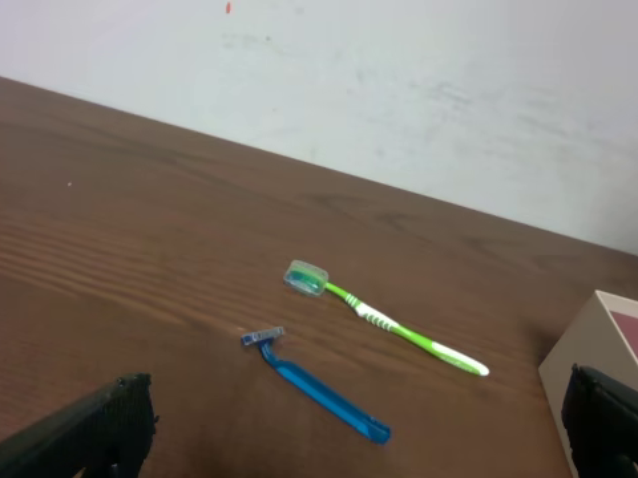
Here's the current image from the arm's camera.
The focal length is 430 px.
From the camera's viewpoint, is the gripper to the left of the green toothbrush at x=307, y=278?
no
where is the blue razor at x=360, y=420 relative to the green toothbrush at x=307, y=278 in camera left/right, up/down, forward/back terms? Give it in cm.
4.4 centimetres right / 8.3 centimetres down / 9.7 centimetres back
